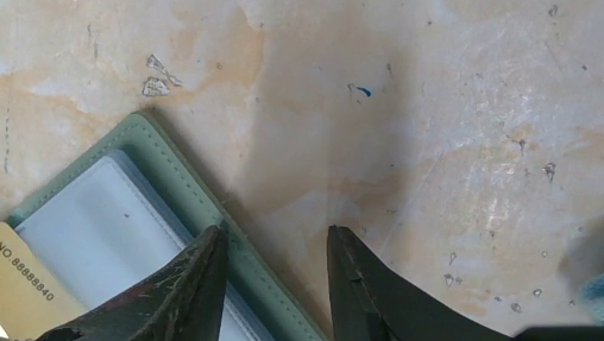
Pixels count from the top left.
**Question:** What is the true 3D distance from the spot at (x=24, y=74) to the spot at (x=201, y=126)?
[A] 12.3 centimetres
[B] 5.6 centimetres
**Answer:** B

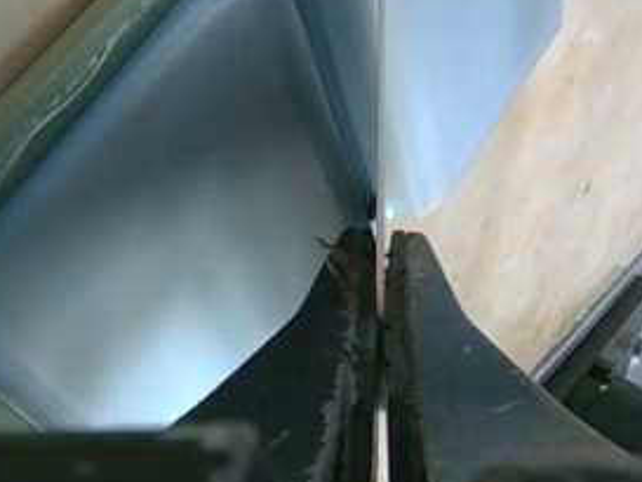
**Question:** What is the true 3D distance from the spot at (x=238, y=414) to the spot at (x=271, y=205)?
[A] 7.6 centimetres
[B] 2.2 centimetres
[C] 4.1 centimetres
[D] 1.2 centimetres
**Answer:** A

